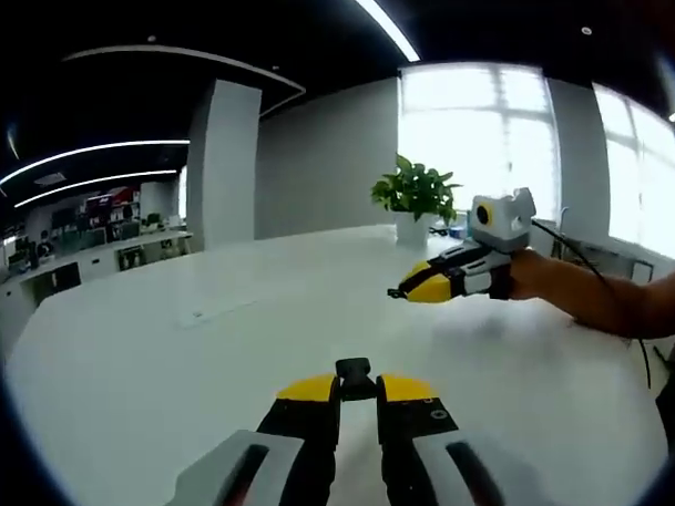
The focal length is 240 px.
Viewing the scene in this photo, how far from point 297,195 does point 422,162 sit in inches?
59.97

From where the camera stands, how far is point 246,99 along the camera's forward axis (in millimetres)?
2005

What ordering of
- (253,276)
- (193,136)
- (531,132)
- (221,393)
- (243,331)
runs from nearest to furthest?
(221,393) → (243,331) → (253,276) → (531,132) → (193,136)

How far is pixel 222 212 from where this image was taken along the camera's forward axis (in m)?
2.118

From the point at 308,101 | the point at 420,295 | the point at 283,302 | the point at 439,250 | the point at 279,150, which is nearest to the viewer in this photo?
the point at 420,295

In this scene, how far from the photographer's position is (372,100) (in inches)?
83.39

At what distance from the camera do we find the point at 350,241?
92.1 cm

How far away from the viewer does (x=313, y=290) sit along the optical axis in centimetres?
40.4

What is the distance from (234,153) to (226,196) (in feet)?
1.489

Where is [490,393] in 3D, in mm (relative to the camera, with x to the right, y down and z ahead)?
(129, 118, 141)

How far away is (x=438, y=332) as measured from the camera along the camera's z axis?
253 millimetres

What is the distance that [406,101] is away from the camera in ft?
6.728

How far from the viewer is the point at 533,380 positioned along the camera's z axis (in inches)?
5.44

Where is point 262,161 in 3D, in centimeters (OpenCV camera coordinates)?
(-109.3, -132.8, 308.5)

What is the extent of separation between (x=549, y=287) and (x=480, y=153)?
2093mm

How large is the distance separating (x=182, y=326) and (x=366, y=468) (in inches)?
11.29

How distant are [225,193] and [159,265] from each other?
1730 millimetres

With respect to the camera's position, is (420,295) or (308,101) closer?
(420,295)

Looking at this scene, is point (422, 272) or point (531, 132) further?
point (531, 132)

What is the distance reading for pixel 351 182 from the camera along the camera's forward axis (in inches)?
94.44

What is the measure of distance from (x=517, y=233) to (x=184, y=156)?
17.634 feet

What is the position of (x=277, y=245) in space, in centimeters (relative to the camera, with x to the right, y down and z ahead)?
(-22.3, -3.0, 85.7)

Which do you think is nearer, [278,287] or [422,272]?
[422,272]
